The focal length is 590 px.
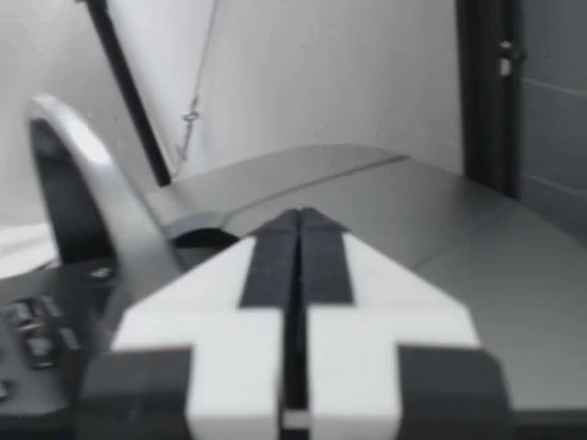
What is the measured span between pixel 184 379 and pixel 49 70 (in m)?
0.788

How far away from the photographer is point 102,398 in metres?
0.061

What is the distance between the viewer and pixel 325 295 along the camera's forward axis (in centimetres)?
7.6

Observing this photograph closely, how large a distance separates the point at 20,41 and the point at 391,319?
78.8cm

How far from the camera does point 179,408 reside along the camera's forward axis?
0.193 ft

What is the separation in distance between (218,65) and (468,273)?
0.378m

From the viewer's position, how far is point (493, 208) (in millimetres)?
243

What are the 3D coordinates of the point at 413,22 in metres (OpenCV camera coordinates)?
(0.064, -0.108, 0.305)

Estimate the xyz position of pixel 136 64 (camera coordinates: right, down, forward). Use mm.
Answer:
(-184, -196, 696)

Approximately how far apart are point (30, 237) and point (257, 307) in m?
0.885

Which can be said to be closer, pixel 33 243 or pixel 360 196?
pixel 360 196

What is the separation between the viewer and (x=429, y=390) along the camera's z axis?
5.9 centimetres

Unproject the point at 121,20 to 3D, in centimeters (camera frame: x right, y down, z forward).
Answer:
(-19.1, -23.6, 66.0)

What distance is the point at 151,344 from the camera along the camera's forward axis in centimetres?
6.6

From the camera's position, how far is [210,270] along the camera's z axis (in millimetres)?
85

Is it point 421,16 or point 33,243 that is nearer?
point 421,16

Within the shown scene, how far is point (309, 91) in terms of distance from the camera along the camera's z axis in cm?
41.9

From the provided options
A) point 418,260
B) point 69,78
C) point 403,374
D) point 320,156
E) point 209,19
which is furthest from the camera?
point 69,78

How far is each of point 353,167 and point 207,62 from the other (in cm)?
29.6

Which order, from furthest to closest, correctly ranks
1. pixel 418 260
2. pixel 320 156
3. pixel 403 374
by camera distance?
1. pixel 320 156
2. pixel 418 260
3. pixel 403 374

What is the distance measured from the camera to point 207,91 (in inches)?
22.26

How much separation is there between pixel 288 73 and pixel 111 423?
397 millimetres

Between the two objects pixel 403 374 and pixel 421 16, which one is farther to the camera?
pixel 421 16
